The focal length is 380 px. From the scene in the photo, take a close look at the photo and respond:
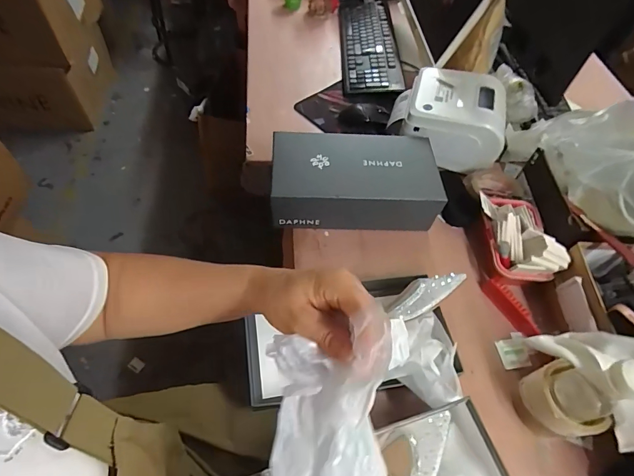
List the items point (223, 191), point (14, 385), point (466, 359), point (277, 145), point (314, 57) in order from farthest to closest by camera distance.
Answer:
point (223, 191)
point (314, 57)
point (277, 145)
point (466, 359)
point (14, 385)

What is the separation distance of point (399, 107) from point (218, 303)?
0.641 metres

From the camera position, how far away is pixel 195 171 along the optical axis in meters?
1.440

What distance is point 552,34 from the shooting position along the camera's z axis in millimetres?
887

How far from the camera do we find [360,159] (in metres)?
0.685

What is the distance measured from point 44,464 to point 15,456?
21mm

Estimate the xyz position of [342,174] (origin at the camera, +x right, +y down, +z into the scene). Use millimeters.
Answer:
(45, -112, 672)

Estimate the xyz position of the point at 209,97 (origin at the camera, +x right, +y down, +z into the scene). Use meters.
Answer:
(-0.429, -0.562, 1.509)

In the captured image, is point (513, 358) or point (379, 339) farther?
point (513, 358)

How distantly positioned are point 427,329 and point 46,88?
5.836ft

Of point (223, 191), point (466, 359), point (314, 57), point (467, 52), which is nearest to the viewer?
point (466, 359)

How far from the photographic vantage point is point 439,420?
0.481 meters

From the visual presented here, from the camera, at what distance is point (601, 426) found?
0.474 metres

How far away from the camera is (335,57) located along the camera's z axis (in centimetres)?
97.7

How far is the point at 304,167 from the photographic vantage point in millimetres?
668

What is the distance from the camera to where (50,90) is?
1.544m

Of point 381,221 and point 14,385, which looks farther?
point 381,221

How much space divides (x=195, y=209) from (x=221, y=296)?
1.199m

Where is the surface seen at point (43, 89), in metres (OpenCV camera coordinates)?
(-1.142, -0.618, 1.560)

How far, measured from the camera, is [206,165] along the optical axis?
4.614ft

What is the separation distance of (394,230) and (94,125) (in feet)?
4.918

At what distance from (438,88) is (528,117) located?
25.1 cm
